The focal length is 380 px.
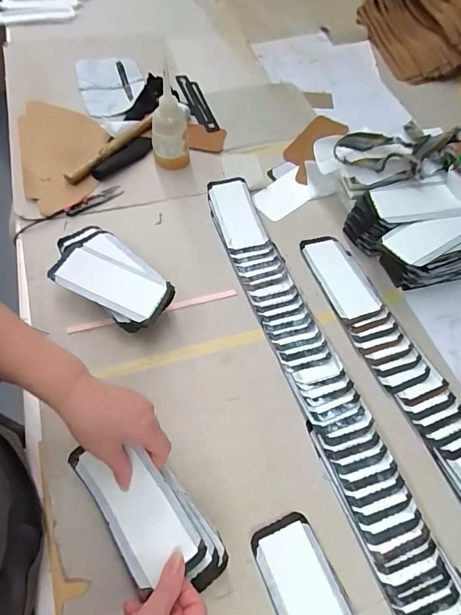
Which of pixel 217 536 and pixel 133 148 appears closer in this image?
pixel 217 536

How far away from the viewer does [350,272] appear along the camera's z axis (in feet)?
2.014

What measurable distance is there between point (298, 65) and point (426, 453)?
0.898 metres

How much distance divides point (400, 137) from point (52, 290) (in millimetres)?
585

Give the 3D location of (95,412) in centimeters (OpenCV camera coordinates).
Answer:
(-12.6, 9.8, 35.2)

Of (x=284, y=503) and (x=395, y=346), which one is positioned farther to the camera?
(x=395, y=346)

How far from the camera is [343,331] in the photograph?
0.560 meters

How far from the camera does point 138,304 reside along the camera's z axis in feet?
1.639

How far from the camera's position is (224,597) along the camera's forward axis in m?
0.392

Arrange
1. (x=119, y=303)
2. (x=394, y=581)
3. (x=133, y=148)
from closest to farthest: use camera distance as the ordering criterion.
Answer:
(x=394, y=581) < (x=119, y=303) < (x=133, y=148)

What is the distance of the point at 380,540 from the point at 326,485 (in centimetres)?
7.4

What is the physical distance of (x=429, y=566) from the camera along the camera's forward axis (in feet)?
1.330

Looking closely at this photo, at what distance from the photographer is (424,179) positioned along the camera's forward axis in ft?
2.003

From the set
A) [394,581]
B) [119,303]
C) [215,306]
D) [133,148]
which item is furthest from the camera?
[133,148]

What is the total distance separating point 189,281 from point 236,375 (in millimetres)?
169

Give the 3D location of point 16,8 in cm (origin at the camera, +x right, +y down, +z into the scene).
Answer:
(-51.6, -71.7, 90.7)

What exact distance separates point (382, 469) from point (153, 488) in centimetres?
26.4

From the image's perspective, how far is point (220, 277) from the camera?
0.592 metres

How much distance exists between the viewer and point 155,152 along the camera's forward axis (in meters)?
0.689

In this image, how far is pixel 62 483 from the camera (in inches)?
16.85

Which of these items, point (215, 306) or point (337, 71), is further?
point (337, 71)

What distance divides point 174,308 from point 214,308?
60 mm

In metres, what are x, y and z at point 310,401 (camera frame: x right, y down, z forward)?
(0.103, 0.121, 0.492)
